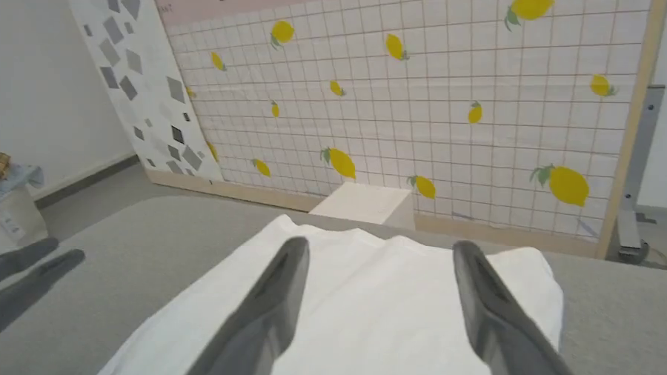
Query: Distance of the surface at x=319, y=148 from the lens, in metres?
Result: 1.054 m
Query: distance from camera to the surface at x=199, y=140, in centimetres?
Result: 135.4 cm
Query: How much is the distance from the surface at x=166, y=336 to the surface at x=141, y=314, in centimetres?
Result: 5.8 cm
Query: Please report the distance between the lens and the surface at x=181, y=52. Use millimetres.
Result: 1187 mm
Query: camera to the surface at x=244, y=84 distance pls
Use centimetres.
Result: 110.3 cm
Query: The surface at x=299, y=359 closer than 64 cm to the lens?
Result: yes
